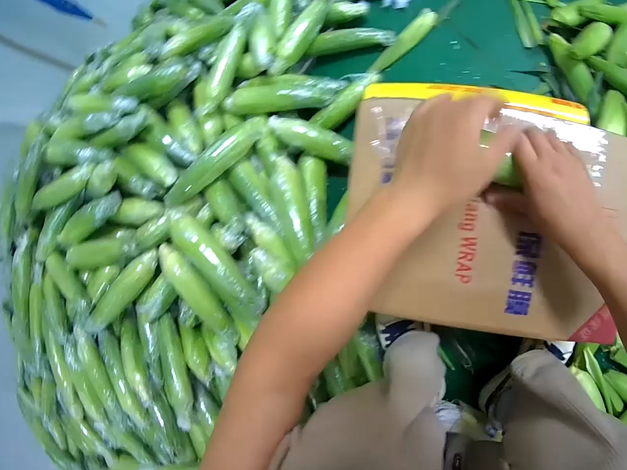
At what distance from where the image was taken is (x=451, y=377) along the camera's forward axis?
0.538 m

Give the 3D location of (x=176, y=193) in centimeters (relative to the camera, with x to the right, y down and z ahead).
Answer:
(-27.0, -8.1, 54.3)

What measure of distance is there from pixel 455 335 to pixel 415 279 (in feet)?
0.862

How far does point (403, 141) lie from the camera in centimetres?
26.6

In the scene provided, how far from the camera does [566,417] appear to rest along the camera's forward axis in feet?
0.569

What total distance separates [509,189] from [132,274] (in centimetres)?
65.5

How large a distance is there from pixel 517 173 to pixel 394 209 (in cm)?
15.3

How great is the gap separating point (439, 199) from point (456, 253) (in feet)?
0.474

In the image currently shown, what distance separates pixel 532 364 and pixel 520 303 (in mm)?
94

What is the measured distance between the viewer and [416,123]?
0.254 m

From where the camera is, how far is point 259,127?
1.896ft

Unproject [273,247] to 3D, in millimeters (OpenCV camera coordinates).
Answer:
(-75, 22, 565)

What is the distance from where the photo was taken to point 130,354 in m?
0.492

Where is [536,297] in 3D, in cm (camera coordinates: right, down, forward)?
(28.4, 8.1, 30.5)

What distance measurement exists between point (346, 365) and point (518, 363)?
1.078 feet

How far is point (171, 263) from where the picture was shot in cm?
53.4

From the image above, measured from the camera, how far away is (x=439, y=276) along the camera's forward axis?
365mm

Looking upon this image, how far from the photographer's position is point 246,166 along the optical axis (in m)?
0.594
